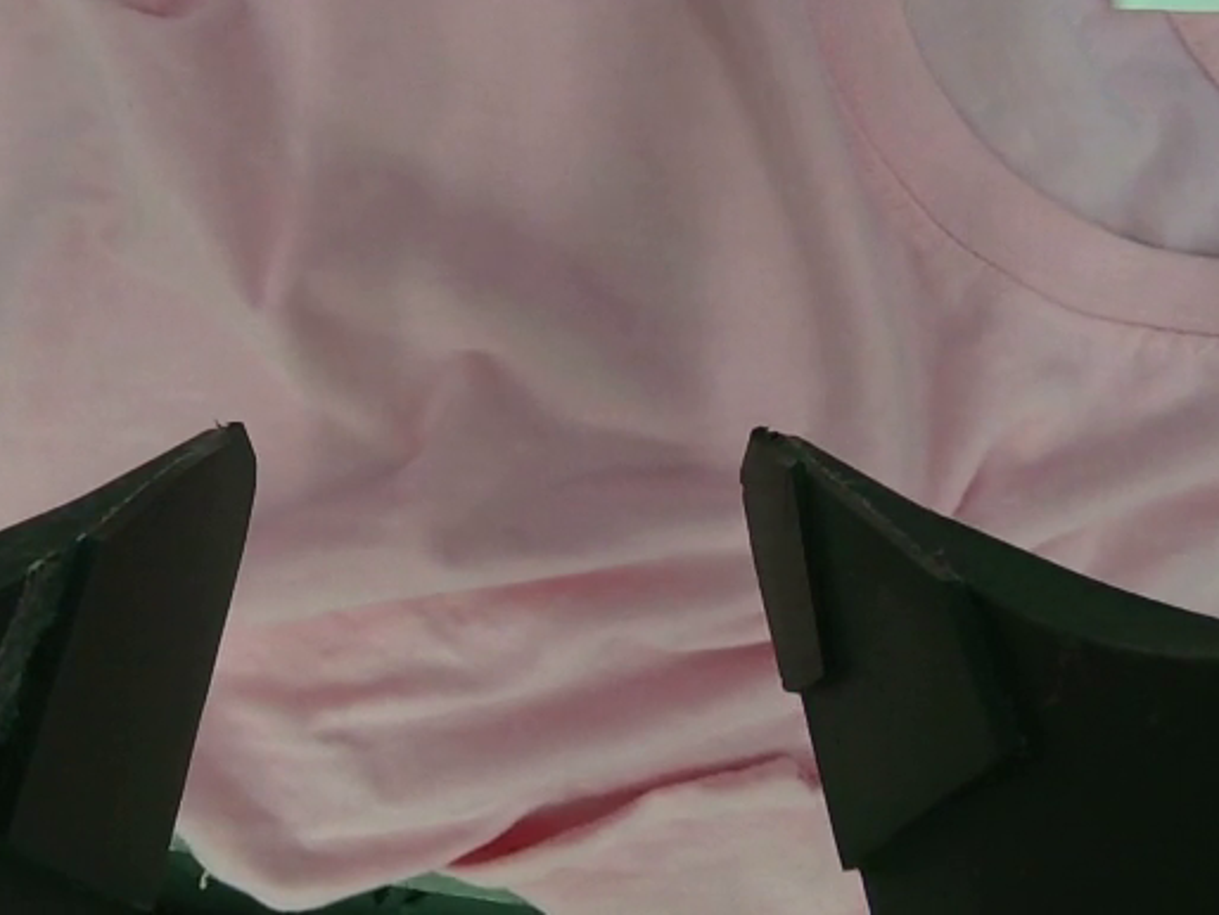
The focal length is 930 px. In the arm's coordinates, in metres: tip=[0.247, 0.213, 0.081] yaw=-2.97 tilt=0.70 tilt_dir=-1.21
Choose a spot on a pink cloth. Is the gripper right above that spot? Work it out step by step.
Pink cloth: pixel (503, 143)
Spot straight below the gripper: (548, 367)
Offset right in the image ≈ -0.011 m
Offset up in the image ≈ 0.051 m
Image right, in the arm's axes = (cos(yaw), sin(yaw)) = (cos(-2.97), sin(-2.97)) = (-0.985, -0.171)
Image up, in the arm's axes = (-sin(yaw), cos(yaw)) = (0.171, -0.985)
Move = offset right · image right + offset up · image up = -0.011 · (-0.985, -0.171) + 0.051 · (0.171, -0.985) = (0.020, -0.048) m
Goal = tip + move = (0.247, 0.213) + (0.020, -0.048) = (0.267, 0.165) m
Length of the move = √(0.020² + (-0.048)²) = 0.052 m
Lined up (within 0.02 m)? 0.052 ≥ 0.02, so no
